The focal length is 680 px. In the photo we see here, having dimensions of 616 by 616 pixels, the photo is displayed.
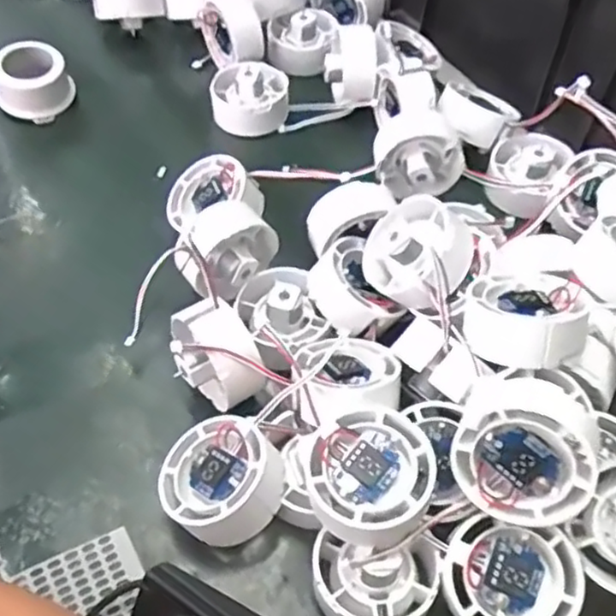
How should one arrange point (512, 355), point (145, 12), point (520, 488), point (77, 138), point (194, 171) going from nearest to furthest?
point (520, 488) → point (512, 355) → point (194, 171) → point (77, 138) → point (145, 12)

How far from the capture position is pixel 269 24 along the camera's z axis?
53.2 cm

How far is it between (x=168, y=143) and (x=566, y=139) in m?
0.294

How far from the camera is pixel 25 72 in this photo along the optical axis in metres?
0.469

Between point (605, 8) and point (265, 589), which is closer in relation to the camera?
point (265, 589)

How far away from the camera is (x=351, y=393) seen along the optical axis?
1.031 ft

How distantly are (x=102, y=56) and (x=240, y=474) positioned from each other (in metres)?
0.417

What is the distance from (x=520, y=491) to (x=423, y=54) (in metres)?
0.353

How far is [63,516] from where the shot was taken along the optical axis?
320 mm

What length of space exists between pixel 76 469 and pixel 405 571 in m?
0.167

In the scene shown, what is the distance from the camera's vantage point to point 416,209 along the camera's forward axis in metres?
0.360

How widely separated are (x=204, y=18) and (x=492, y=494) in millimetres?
407

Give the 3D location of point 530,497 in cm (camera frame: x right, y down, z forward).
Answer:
(8.8, 7.6, 26.9)

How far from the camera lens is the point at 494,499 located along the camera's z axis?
0.274m

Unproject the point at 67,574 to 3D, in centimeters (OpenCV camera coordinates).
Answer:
(-11.0, 12.1, 30.1)

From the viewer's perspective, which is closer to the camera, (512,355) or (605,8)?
(512,355)

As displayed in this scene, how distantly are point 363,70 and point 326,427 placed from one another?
11.02 inches

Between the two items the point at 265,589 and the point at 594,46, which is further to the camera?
the point at 594,46

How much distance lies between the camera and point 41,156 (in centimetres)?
46.8

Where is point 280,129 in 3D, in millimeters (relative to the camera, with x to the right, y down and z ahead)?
(-20, -127, 489)

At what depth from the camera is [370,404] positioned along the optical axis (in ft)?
0.998

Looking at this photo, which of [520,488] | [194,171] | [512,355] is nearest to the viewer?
[520,488]

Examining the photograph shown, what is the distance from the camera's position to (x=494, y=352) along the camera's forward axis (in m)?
0.309
